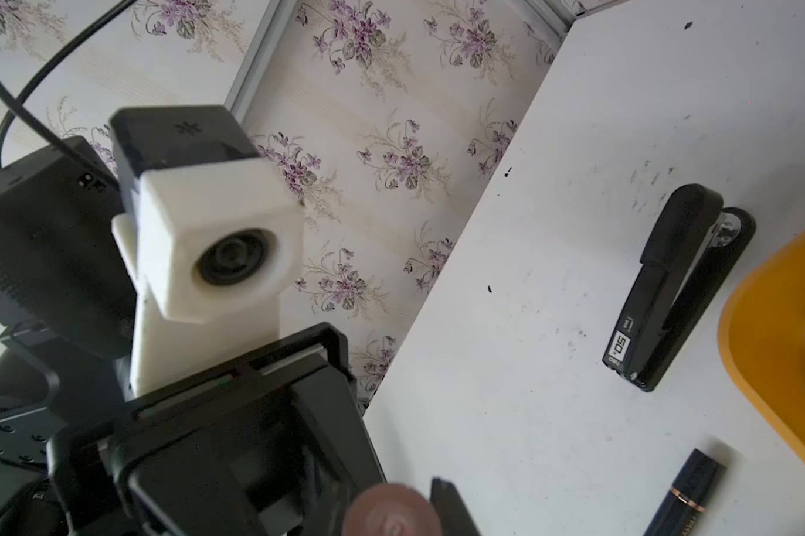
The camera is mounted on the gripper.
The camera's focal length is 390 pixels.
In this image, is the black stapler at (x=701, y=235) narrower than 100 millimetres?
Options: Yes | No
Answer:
Yes
